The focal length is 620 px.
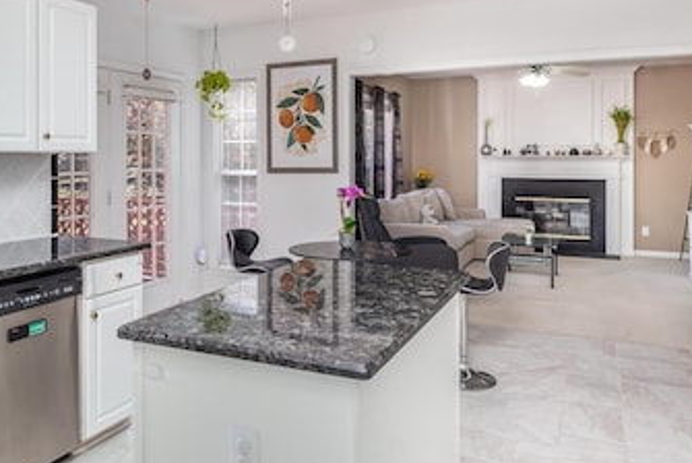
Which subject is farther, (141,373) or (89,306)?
(89,306)

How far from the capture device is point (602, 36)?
4.50 meters

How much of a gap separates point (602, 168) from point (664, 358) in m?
4.81

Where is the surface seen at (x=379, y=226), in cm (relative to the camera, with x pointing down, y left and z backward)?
(-6, -26, -533)

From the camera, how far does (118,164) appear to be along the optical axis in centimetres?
469

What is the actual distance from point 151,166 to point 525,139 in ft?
18.8

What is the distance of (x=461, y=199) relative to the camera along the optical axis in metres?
9.51

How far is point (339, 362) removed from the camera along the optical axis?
1.33 meters

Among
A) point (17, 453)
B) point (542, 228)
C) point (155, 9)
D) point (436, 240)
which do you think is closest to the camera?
point (17, 453)

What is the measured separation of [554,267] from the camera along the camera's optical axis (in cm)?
680

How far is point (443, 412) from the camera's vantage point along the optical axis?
211 cm

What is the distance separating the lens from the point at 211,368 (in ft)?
4.91

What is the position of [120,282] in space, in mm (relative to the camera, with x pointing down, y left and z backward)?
(237, 1082, -2884)

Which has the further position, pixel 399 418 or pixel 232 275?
pixel 232 275

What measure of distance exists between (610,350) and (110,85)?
4.12 metres

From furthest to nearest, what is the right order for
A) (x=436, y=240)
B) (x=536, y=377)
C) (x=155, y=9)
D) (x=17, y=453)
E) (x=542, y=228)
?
(x=542, y=228) → (x=436, y=240) → (x=155, y=9) → (x=536, y=377) → (x=17, y=453)

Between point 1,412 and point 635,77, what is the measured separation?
28.0 feet

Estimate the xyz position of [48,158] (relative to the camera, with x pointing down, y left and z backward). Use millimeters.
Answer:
(-397, 1614, -3164)

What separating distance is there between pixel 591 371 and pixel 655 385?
36 centimetres

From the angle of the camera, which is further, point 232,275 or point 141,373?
point 232,275

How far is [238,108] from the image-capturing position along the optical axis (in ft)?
19.0

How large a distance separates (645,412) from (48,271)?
3054 mm

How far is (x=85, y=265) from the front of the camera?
266cm
